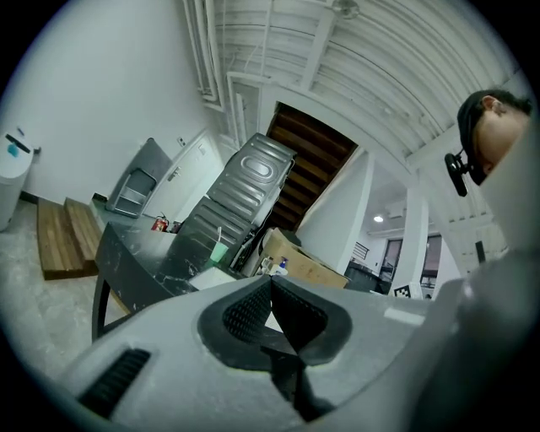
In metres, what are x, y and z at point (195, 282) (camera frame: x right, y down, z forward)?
(-0.222, 0.208, 0.316)

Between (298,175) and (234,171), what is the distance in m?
1.346

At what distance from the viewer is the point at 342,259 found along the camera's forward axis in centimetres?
98.2

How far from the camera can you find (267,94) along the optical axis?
1.336 meters

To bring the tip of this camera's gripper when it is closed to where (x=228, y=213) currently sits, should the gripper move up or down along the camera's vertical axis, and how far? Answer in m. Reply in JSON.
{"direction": "up", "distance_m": 0.045}

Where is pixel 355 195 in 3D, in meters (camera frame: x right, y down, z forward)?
(0.962, -0.189, 1.282)

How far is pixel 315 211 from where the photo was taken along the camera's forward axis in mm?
2445

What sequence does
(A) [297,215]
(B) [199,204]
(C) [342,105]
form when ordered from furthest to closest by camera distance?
(A) [297,215] > (C) [342,105] > (B) [199,204]

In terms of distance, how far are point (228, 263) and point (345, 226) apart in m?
1.148

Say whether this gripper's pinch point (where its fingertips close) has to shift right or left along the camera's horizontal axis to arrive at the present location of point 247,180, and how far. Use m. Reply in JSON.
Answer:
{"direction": "left", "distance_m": 0.208}

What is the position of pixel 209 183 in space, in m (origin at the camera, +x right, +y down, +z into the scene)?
(-1.700, -0.796, 3.314)

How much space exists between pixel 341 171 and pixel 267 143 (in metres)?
1.629

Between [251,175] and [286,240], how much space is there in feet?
2.348

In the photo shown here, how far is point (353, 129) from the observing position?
1210 mm

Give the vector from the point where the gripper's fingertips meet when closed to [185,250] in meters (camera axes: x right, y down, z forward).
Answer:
(-0.394, 0.120, 0.391)

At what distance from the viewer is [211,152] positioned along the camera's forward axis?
9.178 ft

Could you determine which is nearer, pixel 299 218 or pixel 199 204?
pixel 199 204

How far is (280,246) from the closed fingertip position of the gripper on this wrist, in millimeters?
656

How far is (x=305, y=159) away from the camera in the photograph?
197.0 cm

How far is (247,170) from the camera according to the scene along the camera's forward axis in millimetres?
1103

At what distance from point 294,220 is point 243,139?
2.015 m

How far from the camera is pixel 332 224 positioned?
4.853 ft

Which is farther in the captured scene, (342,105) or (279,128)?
(279,128)

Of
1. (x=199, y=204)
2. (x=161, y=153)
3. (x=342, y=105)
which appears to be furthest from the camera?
(x=161, y=153)

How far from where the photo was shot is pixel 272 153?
117.4 centimetres

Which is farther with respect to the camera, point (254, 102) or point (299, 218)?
point (299, 218)

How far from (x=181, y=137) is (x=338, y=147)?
2566mm
